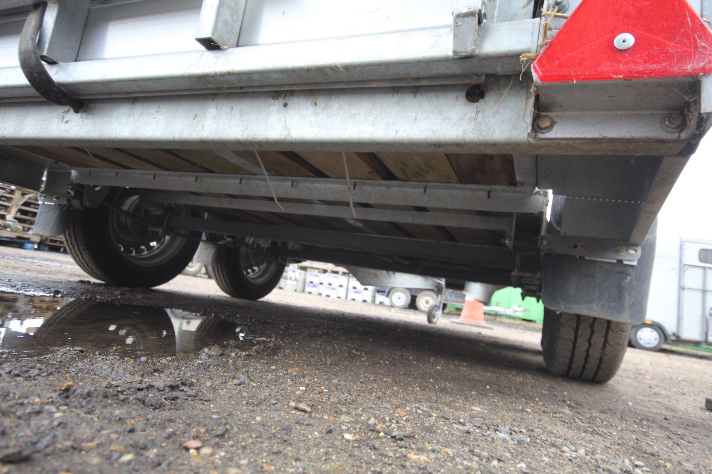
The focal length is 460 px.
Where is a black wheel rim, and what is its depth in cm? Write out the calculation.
Location: (142, 232)
Endpoints: (114, 198), (167, 261)
Apparent size = sqrt((167 - 114)^2 + (261 - 198)^2) = 82 px
Real size: about 32.8 cm
Depth = focal length * real size / apparent size = 460 * 32.8 / 82 = 184.0 cm
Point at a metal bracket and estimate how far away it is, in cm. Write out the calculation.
Location: (591, 248)
Endpoints: (541, 242), (640, 254)
Apparent size = sqrt((640 - 541)^2 + (254 - 242)^2) = 100 px
Real size: about 24.0 cm
Depth = focal length * real size / apparent size = 460 * 24.0 / 100 = 110.4 cm
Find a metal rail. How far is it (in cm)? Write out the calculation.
Location: (327, 189)
Endpoints: (74, 178), (544, 203)
Apparent size = sqrt((544 - 74)^2 + (203 - 178)^2) = 471 px
Real size: about 118.2 cm
Depth = focal length * real size / apparent size = 460 * 118.2 / 471 = 115.4 cm
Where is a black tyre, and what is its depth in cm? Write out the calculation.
Location: (128, 243)
Endpoints: (67, 232), (192, 254)
Apparent size = sqrt((192 - 67)^2 + (254 - 232)^2) = 127 px
Real size: about 49.7 cm
Depth = focal length * real size / apparent size = 460 * 49.7 / 127 = 180.0 cm
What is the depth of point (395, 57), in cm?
73.0
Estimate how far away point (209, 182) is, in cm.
131.9
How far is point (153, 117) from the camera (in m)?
0.93
